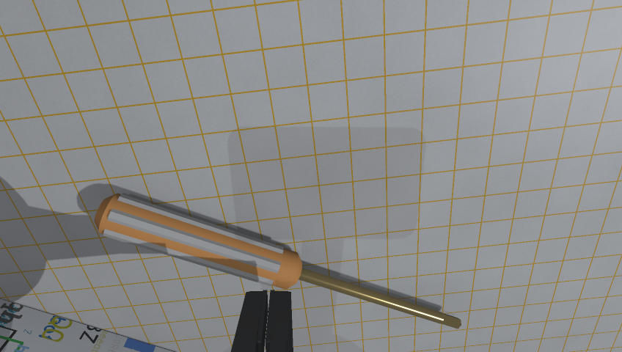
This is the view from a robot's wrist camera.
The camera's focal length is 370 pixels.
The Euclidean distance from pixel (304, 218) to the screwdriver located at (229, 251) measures 3 cm.
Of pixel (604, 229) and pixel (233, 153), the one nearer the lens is pixel (233, 153).
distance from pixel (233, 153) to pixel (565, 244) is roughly 15 cm
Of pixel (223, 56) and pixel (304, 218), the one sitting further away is pixel (304, 218).
